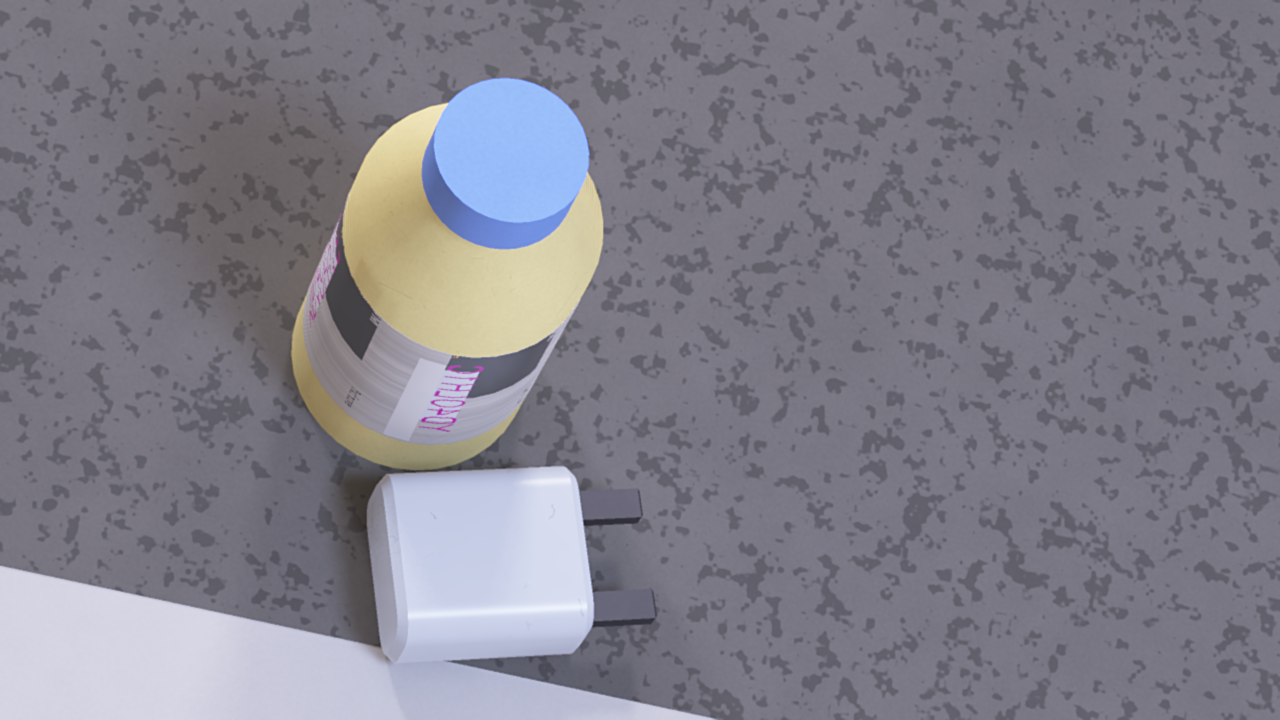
| lens-to-pixel (474, 508) distance (cm) | 98 |
| distance between the bottle @ (449, 276) and the plug @ (493, 563) (cm) | 7 |
| pixel (1024, 62) depth value (cm) | 108 |
| lens-to-pixel (997, 358) distance (cm) | 105 |
| the bottle @ (449, 276) distance from viewpoint (cm) | 93 |
| camera-to-plug @ (493, 563) distance (cm) | 98 |
